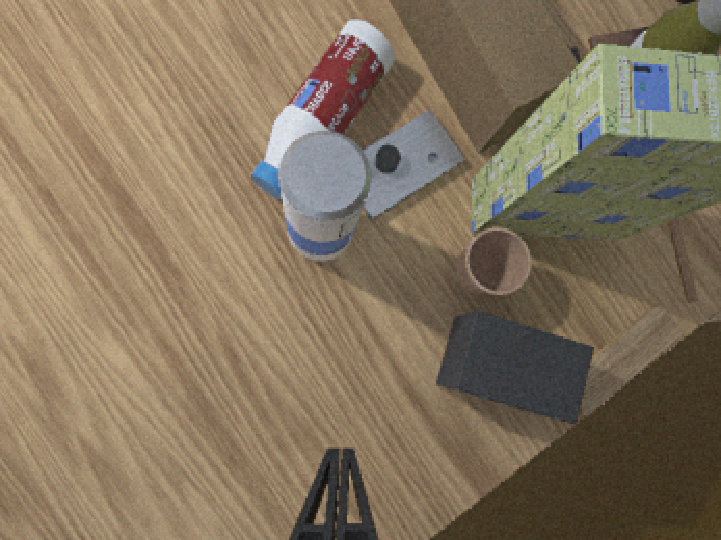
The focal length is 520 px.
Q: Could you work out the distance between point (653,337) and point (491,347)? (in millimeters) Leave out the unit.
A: 173
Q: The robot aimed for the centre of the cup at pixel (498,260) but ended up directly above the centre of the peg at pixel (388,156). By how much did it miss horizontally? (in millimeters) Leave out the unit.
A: 118
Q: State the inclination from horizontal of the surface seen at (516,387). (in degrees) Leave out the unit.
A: 0
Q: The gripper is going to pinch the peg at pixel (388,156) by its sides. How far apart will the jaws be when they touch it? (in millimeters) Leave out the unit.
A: 20
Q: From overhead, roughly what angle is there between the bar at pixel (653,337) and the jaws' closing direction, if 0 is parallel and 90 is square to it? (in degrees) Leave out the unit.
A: 37
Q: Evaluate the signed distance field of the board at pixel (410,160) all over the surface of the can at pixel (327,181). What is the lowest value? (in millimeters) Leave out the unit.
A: 12
